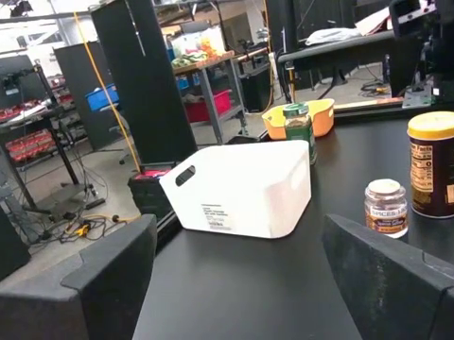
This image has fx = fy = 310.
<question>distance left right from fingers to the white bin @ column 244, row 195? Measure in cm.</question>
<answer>Maybe 2.7 centimetres to the right.</answer>
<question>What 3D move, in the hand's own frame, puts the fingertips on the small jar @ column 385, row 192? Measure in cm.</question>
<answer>Shift 16.8 centimetres to the right, 7.1 centimetres down and 19.3 centimetres forward.</answer>
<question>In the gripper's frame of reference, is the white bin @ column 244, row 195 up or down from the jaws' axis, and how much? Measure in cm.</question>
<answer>Move the gripper 9.4 centimetres down.</answer>
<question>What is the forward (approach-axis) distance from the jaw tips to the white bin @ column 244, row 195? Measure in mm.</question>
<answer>Roughly 239 millimetres.</answer>
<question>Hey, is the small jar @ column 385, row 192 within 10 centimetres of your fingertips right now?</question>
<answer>no</answer>
